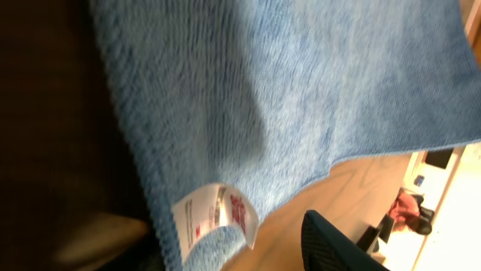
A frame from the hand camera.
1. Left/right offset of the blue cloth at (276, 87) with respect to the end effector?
That's 16 mm to the right.
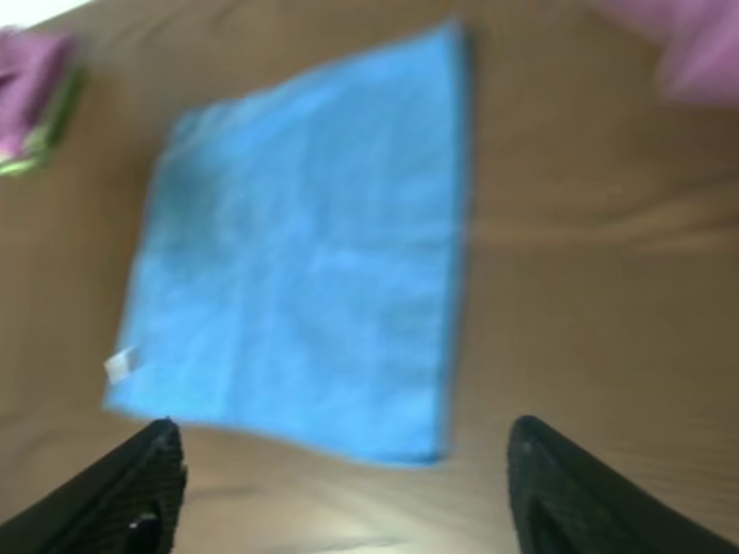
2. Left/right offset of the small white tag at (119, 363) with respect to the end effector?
That's 201 mm to the left.
